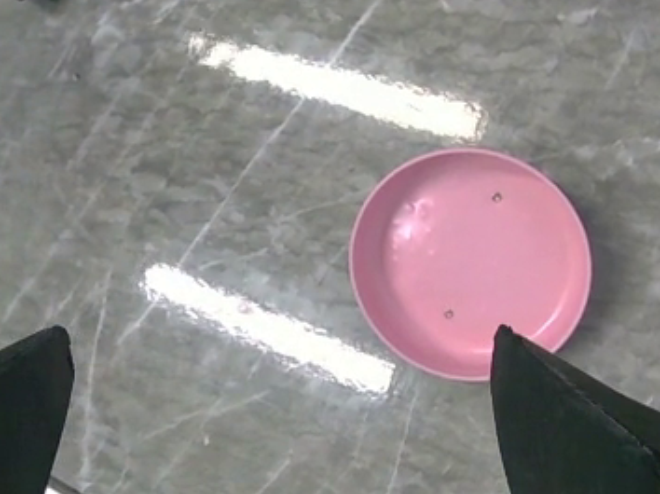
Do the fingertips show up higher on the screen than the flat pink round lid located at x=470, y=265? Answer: no
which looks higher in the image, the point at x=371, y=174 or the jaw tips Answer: the point at x=371, y=174
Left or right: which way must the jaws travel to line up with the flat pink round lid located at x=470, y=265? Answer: right
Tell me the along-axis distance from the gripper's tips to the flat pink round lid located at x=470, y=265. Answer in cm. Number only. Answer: 14.7
